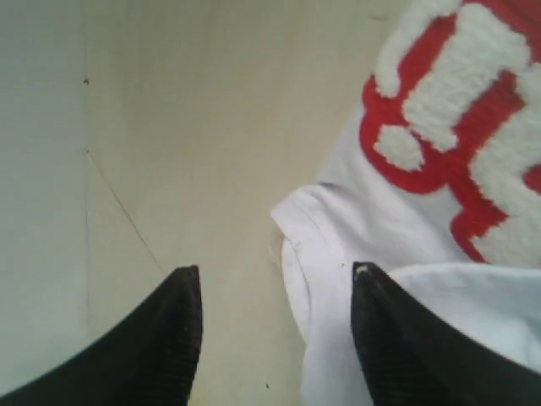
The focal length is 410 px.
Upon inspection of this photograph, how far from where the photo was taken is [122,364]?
0.071 metres

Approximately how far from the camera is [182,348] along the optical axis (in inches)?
3.90

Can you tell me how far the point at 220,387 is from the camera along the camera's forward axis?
0.467 meters

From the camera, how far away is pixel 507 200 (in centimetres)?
13.2

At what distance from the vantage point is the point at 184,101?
352 millimetres

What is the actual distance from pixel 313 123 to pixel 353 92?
36 mm

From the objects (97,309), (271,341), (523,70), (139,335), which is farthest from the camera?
(97,309)

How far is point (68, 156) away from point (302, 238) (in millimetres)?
480

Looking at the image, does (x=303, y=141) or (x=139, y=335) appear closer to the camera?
(x=139, y=335)

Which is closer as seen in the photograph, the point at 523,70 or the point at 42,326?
the point at 523,70

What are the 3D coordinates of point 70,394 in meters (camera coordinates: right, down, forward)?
(-0.029, 0.031, 0.062)

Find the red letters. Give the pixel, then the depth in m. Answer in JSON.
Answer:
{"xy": [456, 111], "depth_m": 0.132}

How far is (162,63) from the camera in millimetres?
363

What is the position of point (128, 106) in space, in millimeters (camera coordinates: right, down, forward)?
(-150, -83, 447)

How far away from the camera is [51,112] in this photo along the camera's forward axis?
20.57 inches

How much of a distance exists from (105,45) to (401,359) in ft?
1.496

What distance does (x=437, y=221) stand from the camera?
0.163m

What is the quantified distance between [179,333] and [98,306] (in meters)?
0.860
